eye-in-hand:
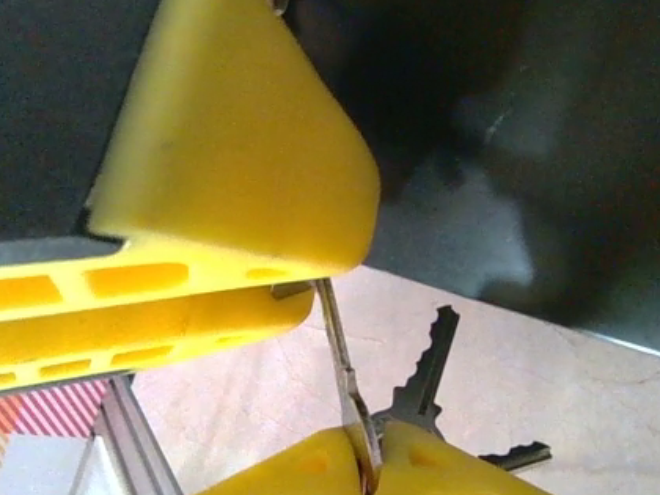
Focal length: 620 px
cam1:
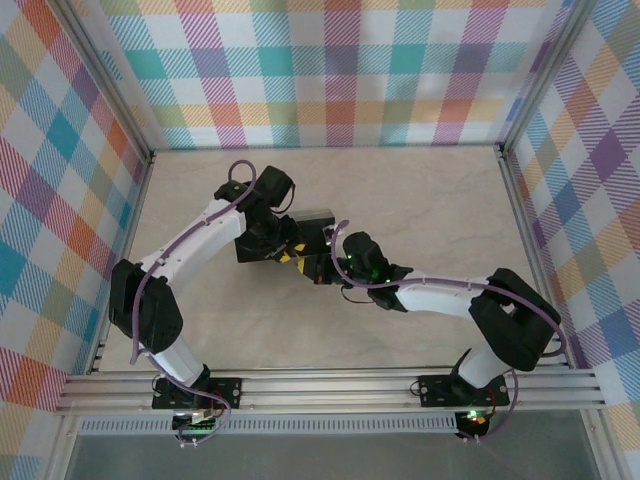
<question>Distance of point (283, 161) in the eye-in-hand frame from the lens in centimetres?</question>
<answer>6.2 cm.</answer>
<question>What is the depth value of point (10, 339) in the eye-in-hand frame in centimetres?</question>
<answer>8.9 cm.</answer>
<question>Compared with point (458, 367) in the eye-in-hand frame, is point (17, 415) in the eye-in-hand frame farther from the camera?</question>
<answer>Yes.</answer>
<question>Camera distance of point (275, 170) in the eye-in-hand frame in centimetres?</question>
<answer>6.1 cm.</answer>
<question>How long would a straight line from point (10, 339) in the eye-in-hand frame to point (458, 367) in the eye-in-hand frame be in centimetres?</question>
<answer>20.5 cm.</answer>
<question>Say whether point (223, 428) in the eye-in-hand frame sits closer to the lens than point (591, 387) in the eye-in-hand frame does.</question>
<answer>No.</answer>
